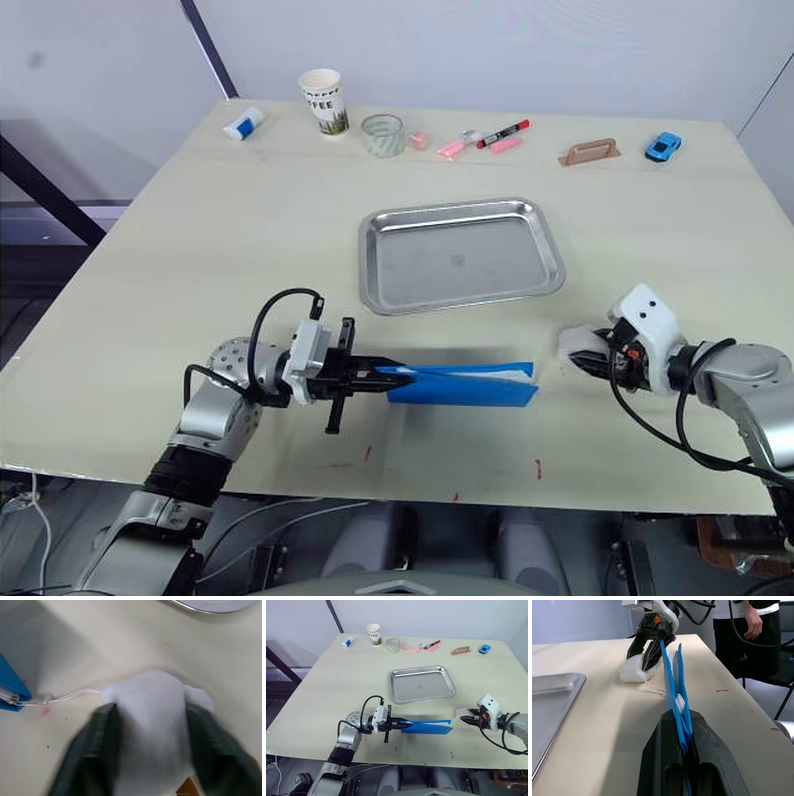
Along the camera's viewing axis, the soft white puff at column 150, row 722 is 8 cm out.
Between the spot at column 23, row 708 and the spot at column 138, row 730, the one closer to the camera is the spot at column 138, row 730.
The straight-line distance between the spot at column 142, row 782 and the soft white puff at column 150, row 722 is 3 cm.
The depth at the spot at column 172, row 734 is 8 cm.
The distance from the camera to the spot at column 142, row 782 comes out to 8 cm.
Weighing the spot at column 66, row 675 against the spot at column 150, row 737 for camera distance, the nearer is the spot at column 150, row 737.
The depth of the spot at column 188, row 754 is 8 cm.
